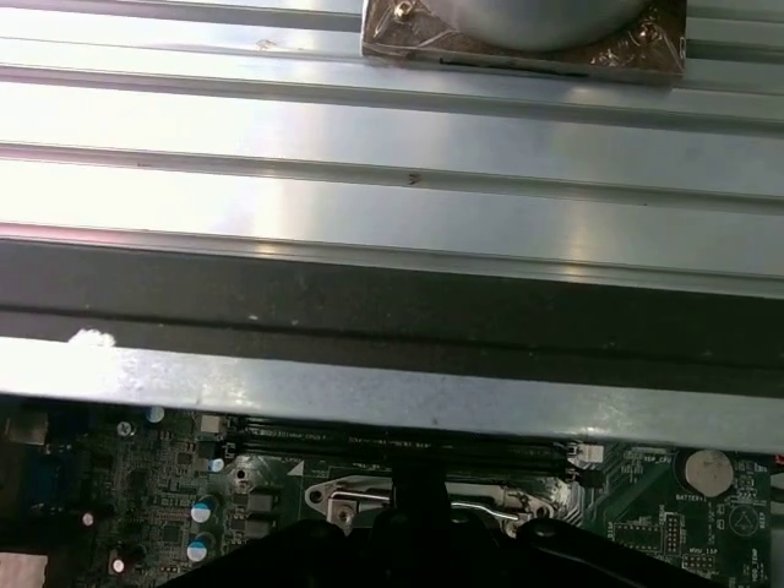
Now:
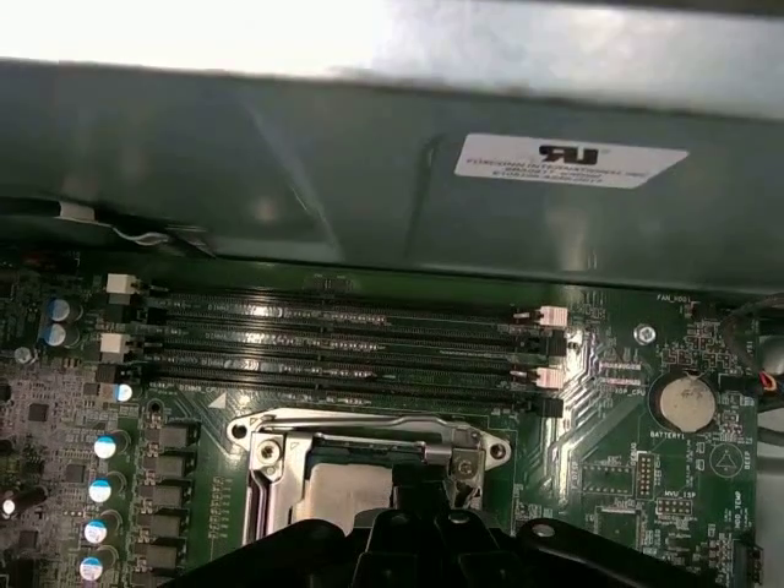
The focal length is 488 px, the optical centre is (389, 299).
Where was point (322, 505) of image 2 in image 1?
hidden
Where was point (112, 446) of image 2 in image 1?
[206, 512]
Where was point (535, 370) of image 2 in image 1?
[578, 446]
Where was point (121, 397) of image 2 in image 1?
[215, 469]
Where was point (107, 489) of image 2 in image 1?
[202, 550]
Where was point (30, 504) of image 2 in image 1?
[133, 562]
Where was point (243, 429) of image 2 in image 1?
[319, 494]
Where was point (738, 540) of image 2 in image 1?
out of view
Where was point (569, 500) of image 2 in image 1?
hidden
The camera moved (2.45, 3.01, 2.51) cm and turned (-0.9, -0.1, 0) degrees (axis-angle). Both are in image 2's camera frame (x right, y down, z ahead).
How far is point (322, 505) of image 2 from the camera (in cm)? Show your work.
Same point in image 1: hidden, so can't triangulate
Estimated depth ≈ 16.7 cm
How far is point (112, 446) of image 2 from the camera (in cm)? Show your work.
Same point in image 1: (206, 512)
Lens distortion: small
Corrected for the turn = (206, 512) rotated by (0.9, 0.1, 0) degrees = (208, 503)
Parallax in x = 208 - 112 = 96 px
Pixels from centre = 208 - 389 = -181 px
Depth = (focal length · move right - pixels from centre · move ahead) / parallax = (488 · 2.45 - (-181) · 2.51) / 96 = (1195.6 - (-454.31)) / 96 = 1649.91 / 96 = 17.2 cm
